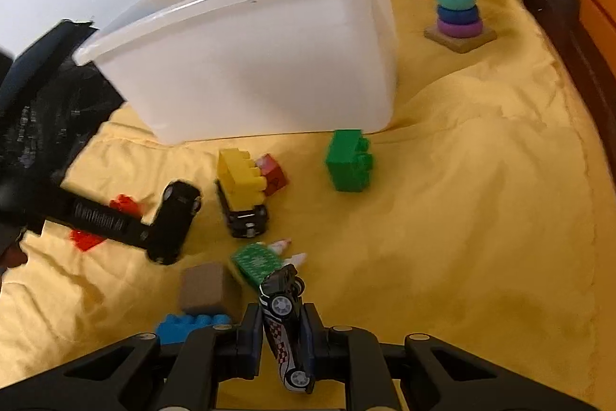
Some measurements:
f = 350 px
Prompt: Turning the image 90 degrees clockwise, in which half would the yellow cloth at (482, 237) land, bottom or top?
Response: bottom

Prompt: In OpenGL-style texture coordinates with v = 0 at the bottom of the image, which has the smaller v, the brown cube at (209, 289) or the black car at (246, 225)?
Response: the brown cube

